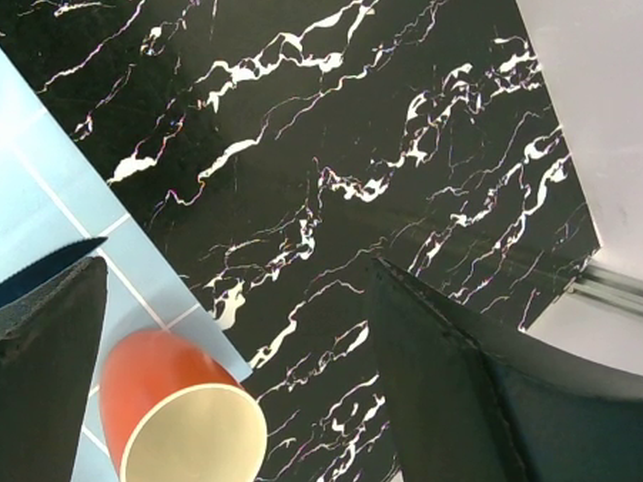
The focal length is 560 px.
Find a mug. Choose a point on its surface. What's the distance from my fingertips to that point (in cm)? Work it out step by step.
Where the fingertips would meet: pixel (232, 270), depth ≈ 14.9 cm
Mug: pixel (184, 429), depth ≈ 34.3 cm
Forward = object depth − fingertip depth = 34.3 − 14.9 = 19.4 cm
Right of the fingertips ≈ -3.2 cm
Down from the fingertips ≈ 12.4 cm
Straight-line distance = √(forward² + right² + down²) = √(19.4² + (-3.2)² + 12.4²) = 23.2 cm
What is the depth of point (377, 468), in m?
0.50
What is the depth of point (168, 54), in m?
0.35
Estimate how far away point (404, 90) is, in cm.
43.6
